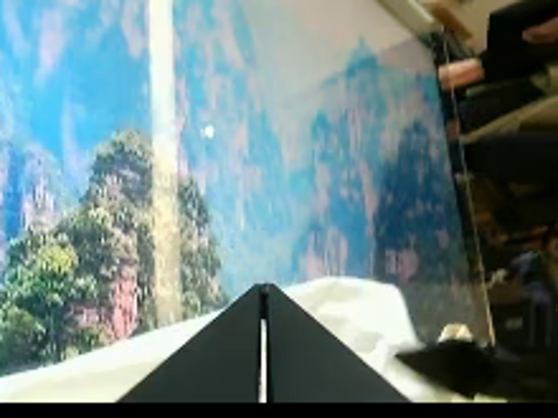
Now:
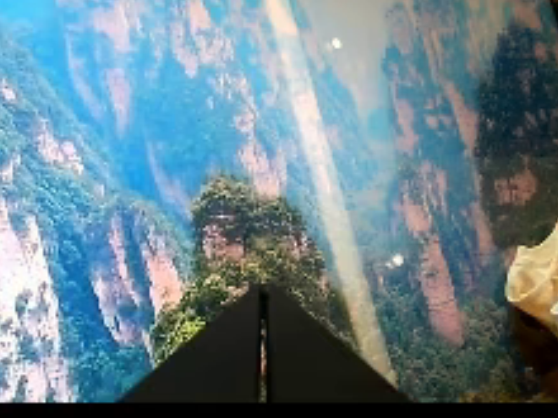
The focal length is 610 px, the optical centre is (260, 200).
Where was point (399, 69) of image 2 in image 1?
[324, 135]
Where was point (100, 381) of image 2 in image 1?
out of view
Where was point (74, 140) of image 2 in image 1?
out of view
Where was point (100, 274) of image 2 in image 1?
out of view
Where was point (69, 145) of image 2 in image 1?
out of view
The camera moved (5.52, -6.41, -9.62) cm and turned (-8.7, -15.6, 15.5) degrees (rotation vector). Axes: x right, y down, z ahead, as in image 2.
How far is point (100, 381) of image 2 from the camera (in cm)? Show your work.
Match in image 1: out of view, so can't triangulate
Estimated depth ~ 44.4 cm
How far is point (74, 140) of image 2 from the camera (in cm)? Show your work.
Match in image 1: out of view, so can't triangulate
Estimated depth ~ 47.8 cm
